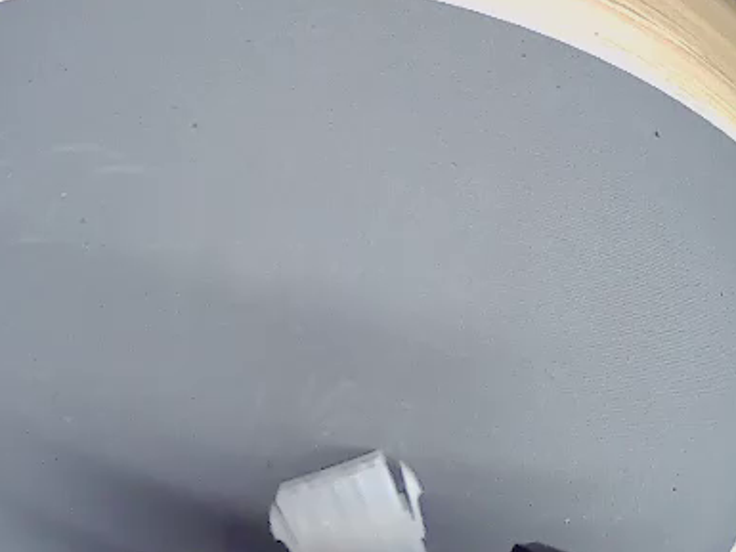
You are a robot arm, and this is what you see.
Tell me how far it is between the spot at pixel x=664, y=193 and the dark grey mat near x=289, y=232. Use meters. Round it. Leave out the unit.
0.09
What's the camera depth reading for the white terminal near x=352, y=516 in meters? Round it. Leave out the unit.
0.10
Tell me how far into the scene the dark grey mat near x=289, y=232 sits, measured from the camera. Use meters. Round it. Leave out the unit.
0.11
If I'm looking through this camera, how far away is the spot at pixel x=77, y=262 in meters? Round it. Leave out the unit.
0.10
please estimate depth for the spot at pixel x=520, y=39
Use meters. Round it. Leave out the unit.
0.11
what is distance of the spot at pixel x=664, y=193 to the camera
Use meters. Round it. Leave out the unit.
0.11
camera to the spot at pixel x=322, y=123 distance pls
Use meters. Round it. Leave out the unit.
0.11
